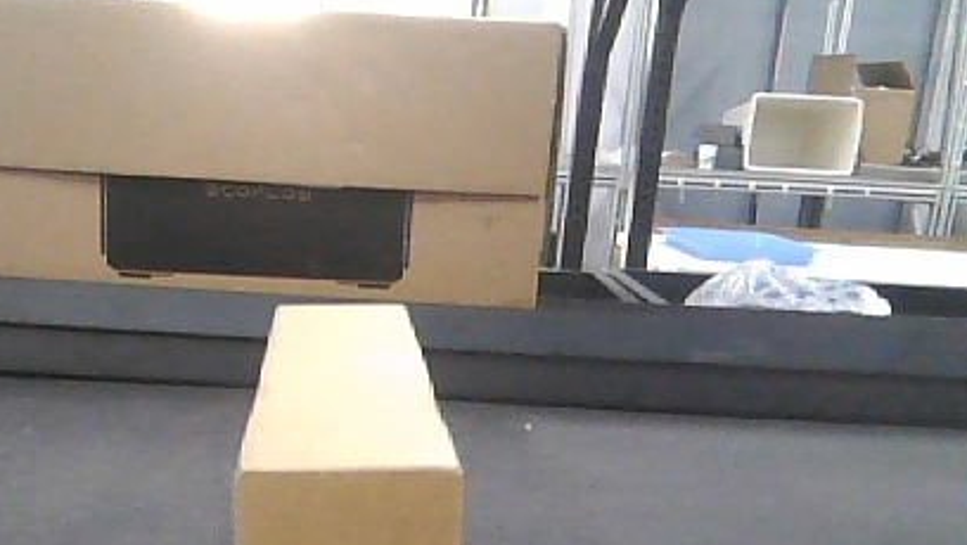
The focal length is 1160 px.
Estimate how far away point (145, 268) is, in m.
0.946
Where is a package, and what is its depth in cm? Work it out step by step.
Pixel: (141, 138)
Endpoints: (238, 288), (254, 21)
Size in pixels = √((254 - 238)² + (288 - 21)²) = 267 px
Physical size ≈ 20.7 cm
Distance = focal length × physical size / size in pixels = 1160 × 20.7 / 267 = 89.9 cm
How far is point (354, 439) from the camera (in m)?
0.292
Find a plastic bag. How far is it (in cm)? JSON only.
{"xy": [757, 280], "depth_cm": 178.3}
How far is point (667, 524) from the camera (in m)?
0.696
